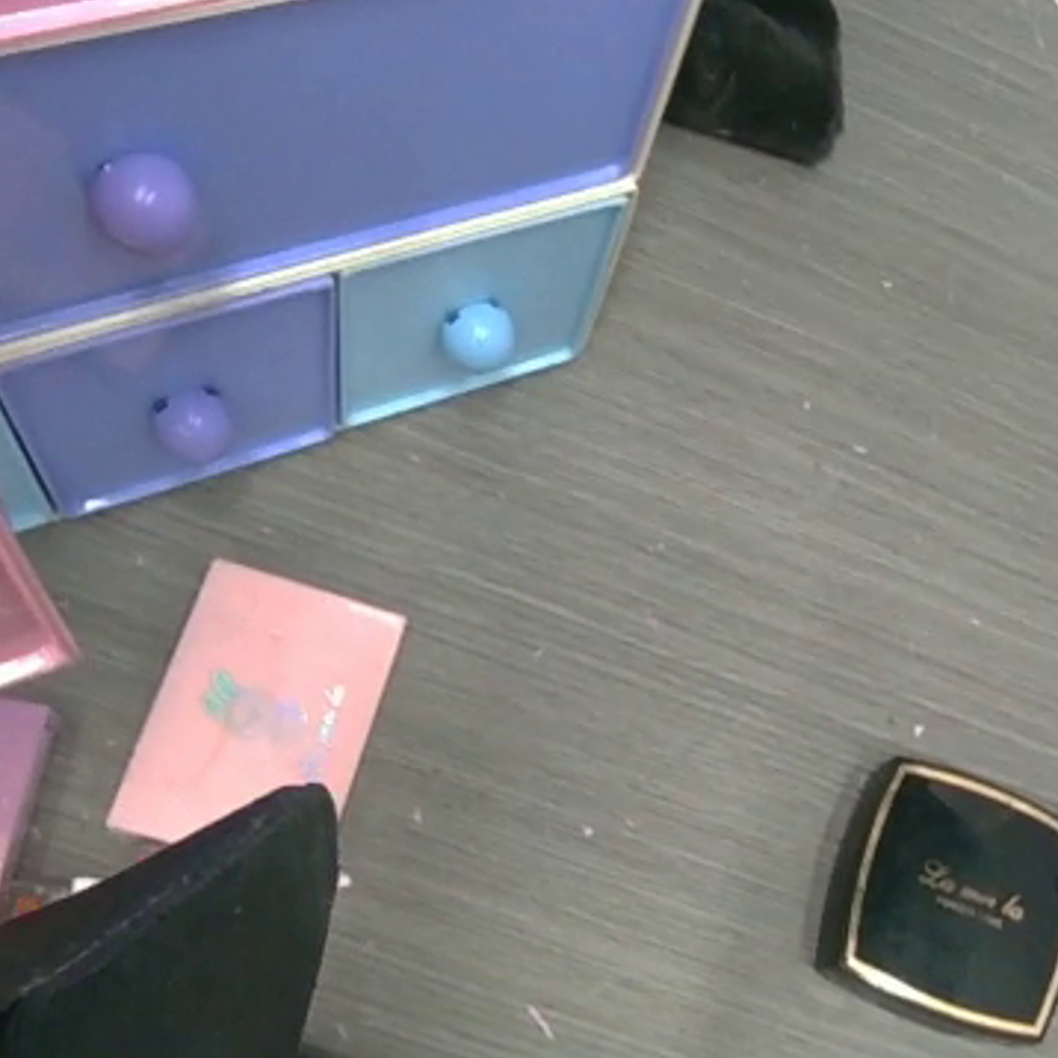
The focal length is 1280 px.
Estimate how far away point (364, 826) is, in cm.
32.9
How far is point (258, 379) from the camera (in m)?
0.313
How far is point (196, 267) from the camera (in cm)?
26.6
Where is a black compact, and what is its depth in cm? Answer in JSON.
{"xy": [941, 914], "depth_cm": 34.3}
